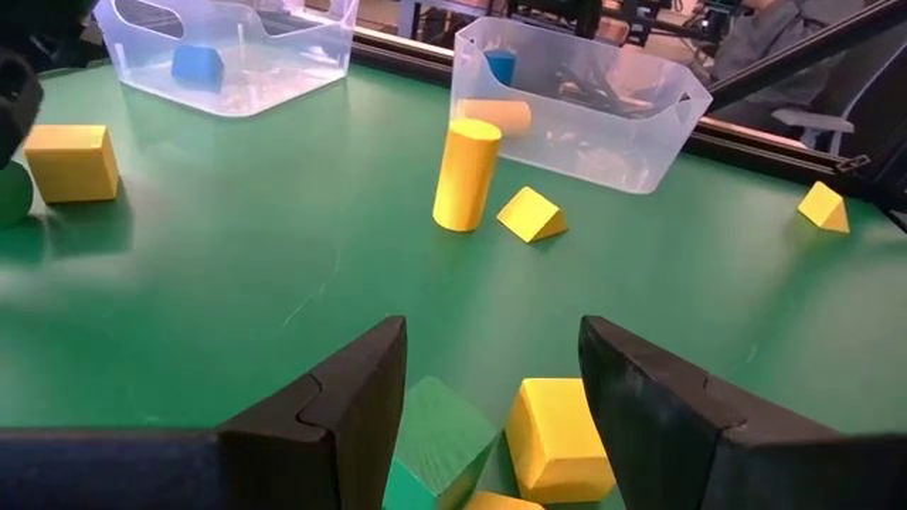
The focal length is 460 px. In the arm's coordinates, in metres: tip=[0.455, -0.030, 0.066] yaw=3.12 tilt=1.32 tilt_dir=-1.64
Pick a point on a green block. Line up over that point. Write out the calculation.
Green block: at (447, 446)
Where the gripper would land: (465, 442)
Offset right in the picture ~ -0.005 m
Offset up in the picture ~ -0.002 m
Picture right, in the arm's axes = (cos(yaw), sin(yaw)) = (cos(3.12), sin(3.12)) = (-1.000, 0.022)
Picture up, in the arm's axes = (-sin(yaw), cos(yaw)) = (-0.022, -1.000)
Move = offset right * picture right + offset up * picture up = -0.005 * (-1.000, 0.022) + (-0.002) * (-0.022, -1.000) = (0.005, 0.002) m
Target = tip + move = (0.455, -0.030) + (0.005, 0.002) = (0.460, -0.028) m
Distance to move = sqrt(0.005**2 + 0.002**2) = 0.005 m
Lined up before the move (within 0.02 m)? 0.005 < 0.02, so yes
